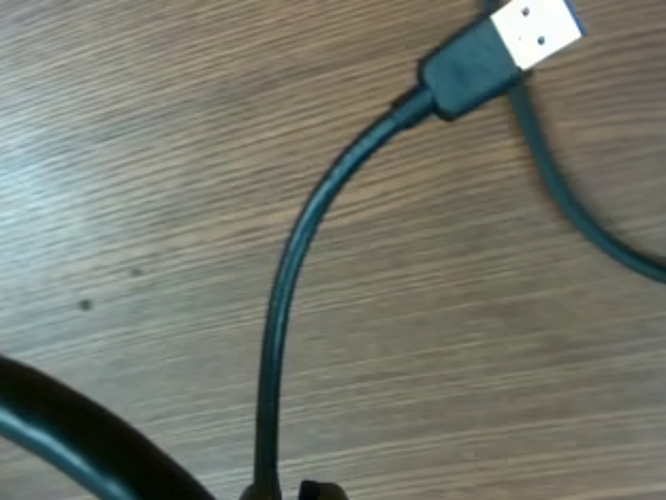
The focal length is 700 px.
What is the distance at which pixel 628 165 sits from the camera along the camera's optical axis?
0.763ft

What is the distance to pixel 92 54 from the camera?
0.806 feet

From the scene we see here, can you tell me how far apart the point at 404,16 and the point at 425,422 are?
0.143m

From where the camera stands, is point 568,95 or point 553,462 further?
point 553,462

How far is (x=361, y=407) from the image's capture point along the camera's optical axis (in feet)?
0.844

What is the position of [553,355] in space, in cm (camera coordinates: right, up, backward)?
(7.7, -3.7, -24.6)

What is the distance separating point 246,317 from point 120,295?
1.96 inches

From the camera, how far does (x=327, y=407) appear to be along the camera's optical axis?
259 millimetres

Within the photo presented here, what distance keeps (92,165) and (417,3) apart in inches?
5.07

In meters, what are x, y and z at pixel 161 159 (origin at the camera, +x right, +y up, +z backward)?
(-0.063, 0.033, -0.250)

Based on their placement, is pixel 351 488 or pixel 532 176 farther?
pixel 351 488

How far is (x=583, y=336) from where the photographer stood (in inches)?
9.59

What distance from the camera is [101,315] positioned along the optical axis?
0.262 meters

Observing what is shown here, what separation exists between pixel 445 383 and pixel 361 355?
3.2cm

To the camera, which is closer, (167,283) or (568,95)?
(568,95)

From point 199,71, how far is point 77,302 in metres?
0.100

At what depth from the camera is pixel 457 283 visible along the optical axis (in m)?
0.245

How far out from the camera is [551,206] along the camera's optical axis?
9.35 inches

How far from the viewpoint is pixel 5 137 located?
25.5cm

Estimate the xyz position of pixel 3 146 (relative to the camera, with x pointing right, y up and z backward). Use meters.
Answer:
(-0.125, 0.039, -0.255)

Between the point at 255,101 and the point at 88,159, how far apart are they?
0.067m
